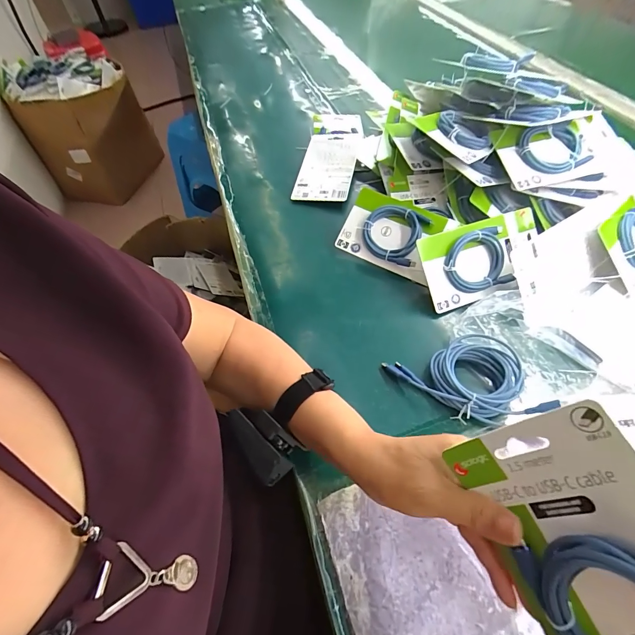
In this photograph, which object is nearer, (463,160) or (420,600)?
(420,600)

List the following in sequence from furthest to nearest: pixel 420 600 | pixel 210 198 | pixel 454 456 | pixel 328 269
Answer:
pixel 210 198 → pixel 328 269 → pixel 420 600 → pixel 454 456

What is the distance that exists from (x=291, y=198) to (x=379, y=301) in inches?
10.83

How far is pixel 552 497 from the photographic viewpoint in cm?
19.7

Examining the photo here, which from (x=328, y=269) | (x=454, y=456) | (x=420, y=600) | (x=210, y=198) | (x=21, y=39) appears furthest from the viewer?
(x=21, y=39)

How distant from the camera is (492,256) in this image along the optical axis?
47.7cm

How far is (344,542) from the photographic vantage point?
0.317 m

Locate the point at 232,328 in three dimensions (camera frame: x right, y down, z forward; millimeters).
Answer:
(-89, 11, 367)

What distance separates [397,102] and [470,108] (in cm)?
15.0

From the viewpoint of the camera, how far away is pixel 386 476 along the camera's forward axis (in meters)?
0.245

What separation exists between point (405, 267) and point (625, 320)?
273 mm

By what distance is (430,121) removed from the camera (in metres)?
0.504

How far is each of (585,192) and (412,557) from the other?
518mm

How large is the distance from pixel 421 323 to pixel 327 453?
0.783 feet

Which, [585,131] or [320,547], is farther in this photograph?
[585,131]

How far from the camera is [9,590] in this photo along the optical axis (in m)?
0.147

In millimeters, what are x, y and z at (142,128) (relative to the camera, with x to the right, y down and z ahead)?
(-835, -901, 1671)

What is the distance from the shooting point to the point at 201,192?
1428 mm

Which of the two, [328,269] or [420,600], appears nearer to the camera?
[420,600]

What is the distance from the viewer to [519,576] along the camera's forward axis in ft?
0.709

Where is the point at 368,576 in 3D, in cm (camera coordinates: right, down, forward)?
(4.3, 22.2, 30.2)

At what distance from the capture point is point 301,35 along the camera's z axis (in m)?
1.136
